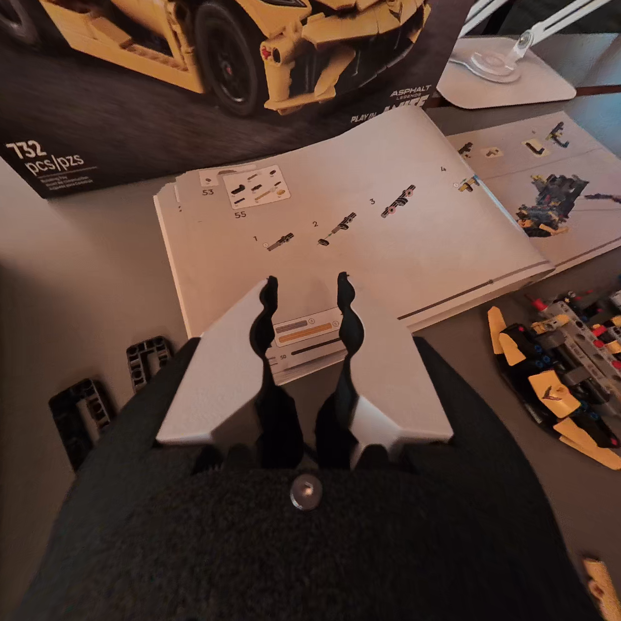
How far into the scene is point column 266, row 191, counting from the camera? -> 23.9 centimeters
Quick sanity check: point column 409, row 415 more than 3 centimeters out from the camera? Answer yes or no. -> yes
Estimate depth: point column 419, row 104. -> 28.5 centimeters
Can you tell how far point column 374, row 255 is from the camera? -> 21.5 centimeters
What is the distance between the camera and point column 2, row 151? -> 17.5 centimeters
